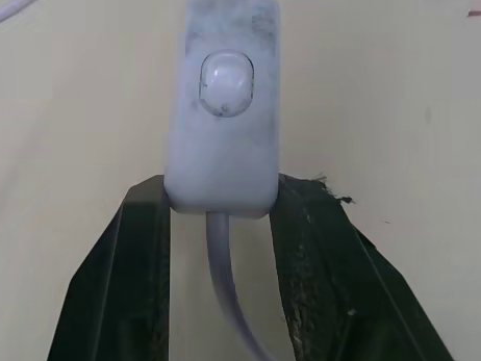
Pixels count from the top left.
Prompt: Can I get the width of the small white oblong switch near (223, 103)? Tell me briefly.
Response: The true width of the small white oblong switch near (223, 103) is 1 centimeter.

